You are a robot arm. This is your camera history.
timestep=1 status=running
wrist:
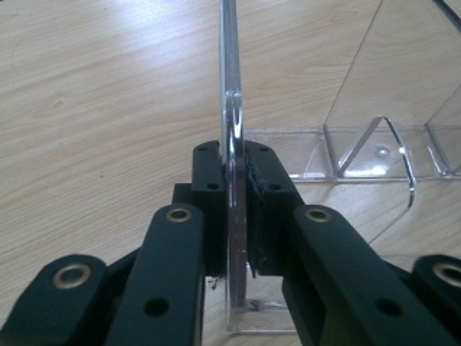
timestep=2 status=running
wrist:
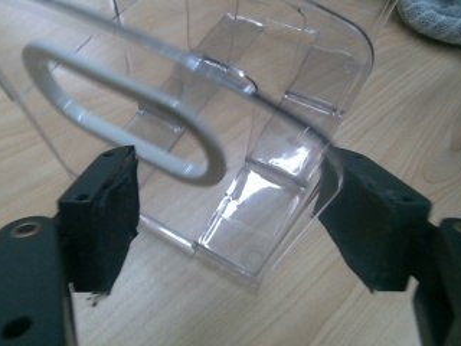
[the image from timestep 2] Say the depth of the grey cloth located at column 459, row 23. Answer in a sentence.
The distance from the camera to the grey cloth located at column 459, row 23 is 30.5 cm.
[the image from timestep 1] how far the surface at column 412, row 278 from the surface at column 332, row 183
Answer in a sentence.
As the crow flies, the surface at column 412, row 278 to the surface at column 332, row 183 is 16.8 cm.
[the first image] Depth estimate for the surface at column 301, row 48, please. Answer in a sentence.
From the lens, the surface at column 301, row 48 is about 30.4 cm away.
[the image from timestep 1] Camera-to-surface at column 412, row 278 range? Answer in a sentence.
From where the picture was taken, the surface at column 412, row 278 is about 6.3 cm away.
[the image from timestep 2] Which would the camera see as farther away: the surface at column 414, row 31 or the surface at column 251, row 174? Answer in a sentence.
When the surface at column 414, row 31 and the surface at column 251, row 174 are compared by camera distance, the farther is the surface at column 414, row 31.
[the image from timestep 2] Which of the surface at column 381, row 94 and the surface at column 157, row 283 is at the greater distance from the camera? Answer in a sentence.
Seen from the camera, of the surface at column 381, row 94 and the surface at column 157, row 283 the further one is the surface at column 381, row 94.
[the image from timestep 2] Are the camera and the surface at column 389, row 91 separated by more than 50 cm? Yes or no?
No.
